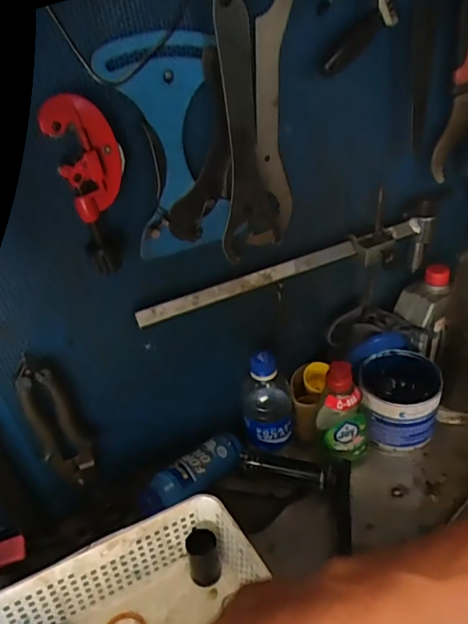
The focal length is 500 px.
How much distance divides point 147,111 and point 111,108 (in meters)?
0.032

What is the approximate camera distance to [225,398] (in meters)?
0.656

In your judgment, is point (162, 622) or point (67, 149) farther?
point (162, 622)

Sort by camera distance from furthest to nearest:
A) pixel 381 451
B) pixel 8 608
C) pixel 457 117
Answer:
1. pixel 381 451
2. pixel 457 117
3. pixel 8 608

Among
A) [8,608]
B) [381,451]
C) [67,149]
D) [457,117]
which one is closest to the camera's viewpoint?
[67,149]

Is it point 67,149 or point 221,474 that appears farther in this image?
point 221,474

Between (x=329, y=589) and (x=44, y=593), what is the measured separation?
0.283 m

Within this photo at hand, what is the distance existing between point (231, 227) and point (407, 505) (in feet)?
1.266

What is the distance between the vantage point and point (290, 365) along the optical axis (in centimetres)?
66.3

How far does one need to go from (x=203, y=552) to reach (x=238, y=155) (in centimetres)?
40.5

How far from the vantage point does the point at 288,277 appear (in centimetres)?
56.9

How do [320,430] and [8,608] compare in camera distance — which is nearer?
[8,608]

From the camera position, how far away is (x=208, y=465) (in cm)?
59.8

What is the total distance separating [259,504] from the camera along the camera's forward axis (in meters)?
0.619

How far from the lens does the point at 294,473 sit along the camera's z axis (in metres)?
0.610

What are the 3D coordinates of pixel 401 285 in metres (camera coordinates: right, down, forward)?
(0.227, -0.037, 0.676)

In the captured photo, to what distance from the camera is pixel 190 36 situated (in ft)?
1.409

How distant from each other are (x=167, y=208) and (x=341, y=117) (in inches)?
9.55

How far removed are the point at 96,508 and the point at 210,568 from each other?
0.160 m

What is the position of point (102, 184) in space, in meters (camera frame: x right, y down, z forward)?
(-0.113, -0.110, 0.429)

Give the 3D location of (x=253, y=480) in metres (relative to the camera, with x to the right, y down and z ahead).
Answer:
(0.024, 0.211, 0.623)

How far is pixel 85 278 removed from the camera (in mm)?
479

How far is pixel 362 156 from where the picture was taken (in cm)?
61.6
